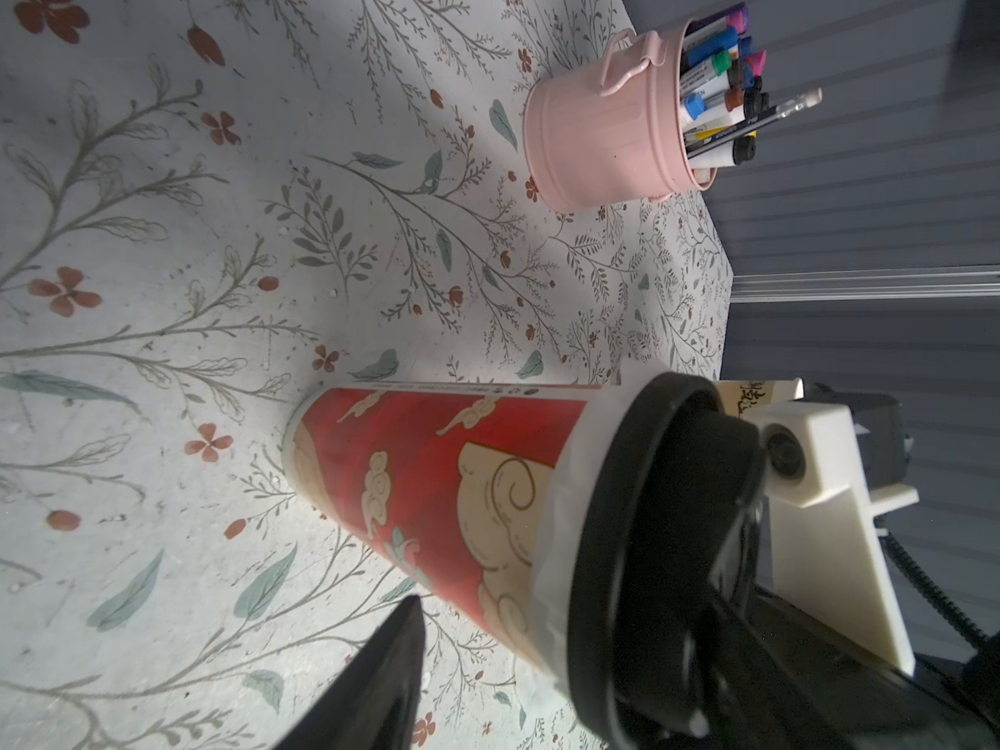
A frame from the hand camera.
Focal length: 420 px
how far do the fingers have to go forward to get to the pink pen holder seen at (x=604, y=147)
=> Approx. 9.8 inches
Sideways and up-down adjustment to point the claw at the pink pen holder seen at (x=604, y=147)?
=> 1.3 inches to the right; 3.5 inches up
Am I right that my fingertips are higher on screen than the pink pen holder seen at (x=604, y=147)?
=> No
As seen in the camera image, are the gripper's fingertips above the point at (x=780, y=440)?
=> No
